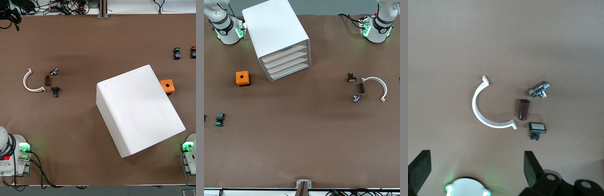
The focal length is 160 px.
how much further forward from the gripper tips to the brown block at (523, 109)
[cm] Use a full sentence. The axial distance from the jaws to the brown block at (523, 109) is 31.3 centimetres.
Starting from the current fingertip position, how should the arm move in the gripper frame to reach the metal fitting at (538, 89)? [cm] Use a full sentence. To land the fingertips on the metal fitting at (538, 89), translate the gripper 15.8 centimetres right, 6.6 centimetres up and 29.6 centimetres forward.
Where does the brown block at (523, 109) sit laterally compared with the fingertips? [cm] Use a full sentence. Compared with the fingertips, the brown block at (523, 109) sits off to the side by 11.8 centimetres right.
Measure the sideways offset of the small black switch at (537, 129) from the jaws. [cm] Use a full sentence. The arm's lateral step to align the jaws with the small black switch at (537, 129) is 16.6 centimetres right.
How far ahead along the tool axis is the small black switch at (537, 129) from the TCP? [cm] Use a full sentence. Projected onto the approach axis, the distance from the fingertips to the small black switch at (537, 129) comes to 32.8 centimetres.
